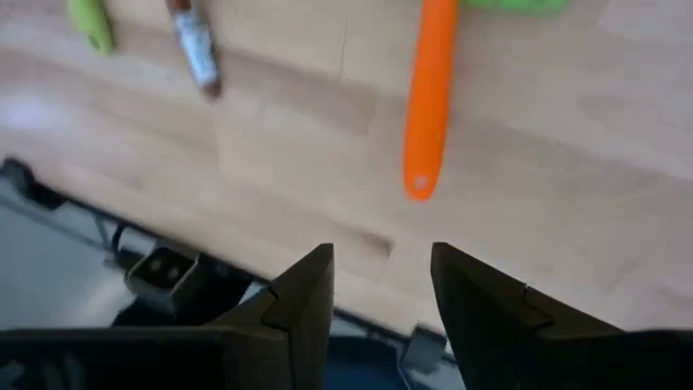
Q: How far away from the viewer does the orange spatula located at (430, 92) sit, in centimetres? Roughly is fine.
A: The depth is 14 centimetres.
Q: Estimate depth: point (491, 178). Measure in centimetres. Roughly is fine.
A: Close to 18 centimetres.
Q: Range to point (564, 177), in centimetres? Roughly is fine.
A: It's about 16 centimetres away.
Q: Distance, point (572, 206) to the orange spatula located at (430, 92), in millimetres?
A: Somewhere around 96 millimetres.
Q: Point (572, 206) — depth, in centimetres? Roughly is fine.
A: Roughly 17 centimetres from the viewpoint.
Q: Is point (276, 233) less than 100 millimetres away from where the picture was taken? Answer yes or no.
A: no
